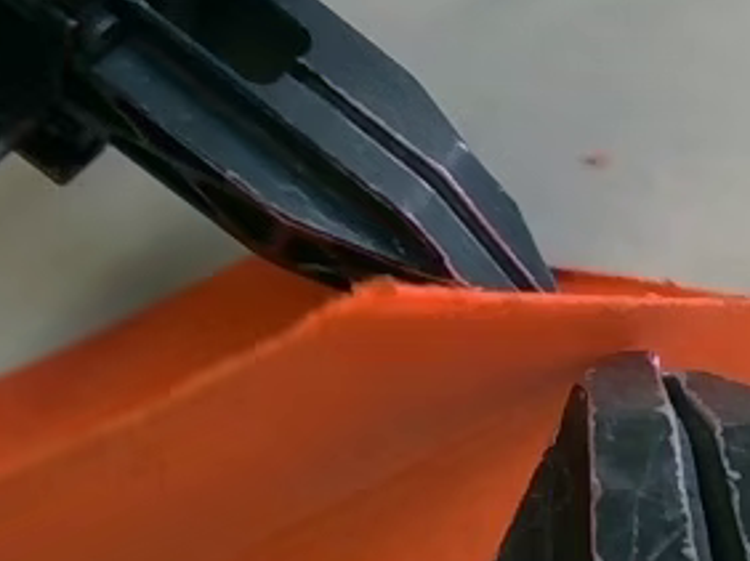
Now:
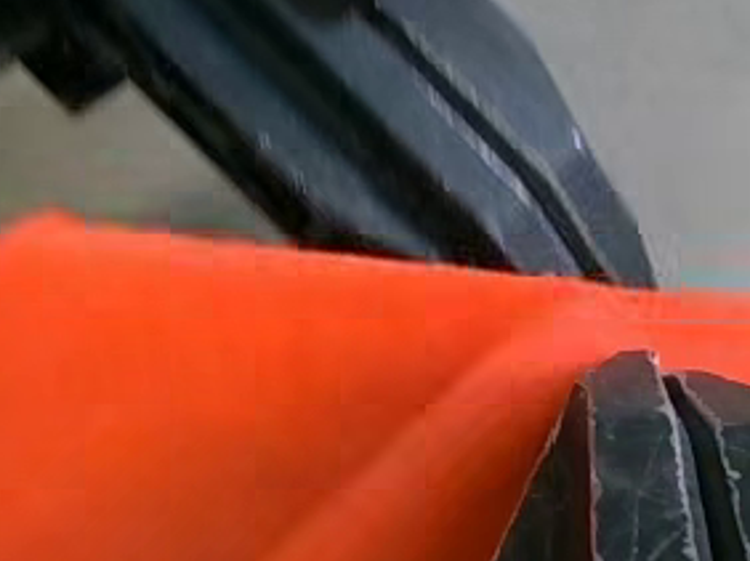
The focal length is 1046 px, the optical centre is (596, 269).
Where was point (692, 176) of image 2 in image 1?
hidden
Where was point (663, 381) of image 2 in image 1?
on the gripper
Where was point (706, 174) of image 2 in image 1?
hidden
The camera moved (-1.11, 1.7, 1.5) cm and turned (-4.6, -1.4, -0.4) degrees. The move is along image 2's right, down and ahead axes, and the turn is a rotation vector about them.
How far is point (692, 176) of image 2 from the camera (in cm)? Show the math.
Match in image 1: hidden, so can't triangulate
Depth: about 14.0 cm
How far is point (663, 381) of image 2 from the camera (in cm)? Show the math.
Match in image 1: it moves with the camera, so can't triangulate
Depth: about 9.0 cm
